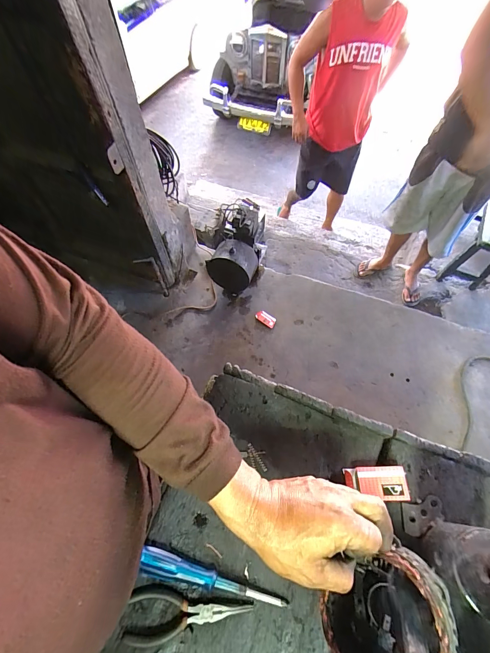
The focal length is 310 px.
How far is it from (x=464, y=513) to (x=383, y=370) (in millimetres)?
1025

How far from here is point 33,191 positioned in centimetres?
126.3

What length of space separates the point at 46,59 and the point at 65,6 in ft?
0.55

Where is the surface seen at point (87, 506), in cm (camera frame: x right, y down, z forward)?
(-11.8, 13.5, 23.3)

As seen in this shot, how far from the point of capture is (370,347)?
56.34 inches

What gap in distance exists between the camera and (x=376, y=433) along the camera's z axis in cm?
47.0

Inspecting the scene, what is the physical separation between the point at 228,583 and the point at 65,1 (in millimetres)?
1144

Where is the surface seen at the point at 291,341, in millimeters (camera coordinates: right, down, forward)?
(220, 71, 1464)

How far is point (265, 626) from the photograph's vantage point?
37.9cm

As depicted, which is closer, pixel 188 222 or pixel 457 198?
pixel 457 198

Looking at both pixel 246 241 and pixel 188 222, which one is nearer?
pixel 246 241

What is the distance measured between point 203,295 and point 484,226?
5.062 feet

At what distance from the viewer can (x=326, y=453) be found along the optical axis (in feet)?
1.52

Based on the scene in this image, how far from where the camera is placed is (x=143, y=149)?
1088 millimetres

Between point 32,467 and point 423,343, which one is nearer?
point 32,467

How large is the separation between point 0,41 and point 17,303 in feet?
3.51

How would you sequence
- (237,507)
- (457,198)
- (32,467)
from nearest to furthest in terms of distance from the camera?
(32,467) → (237,507) → (457,198)

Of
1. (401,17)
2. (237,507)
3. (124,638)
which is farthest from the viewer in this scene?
(401,17)

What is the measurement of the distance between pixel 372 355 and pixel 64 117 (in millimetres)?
1440

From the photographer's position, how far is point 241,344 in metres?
1.49

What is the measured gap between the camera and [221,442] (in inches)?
11.57

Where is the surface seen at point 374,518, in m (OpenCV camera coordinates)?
(0.125, 0.185, 0.300)

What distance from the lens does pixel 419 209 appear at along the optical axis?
1.47 meters
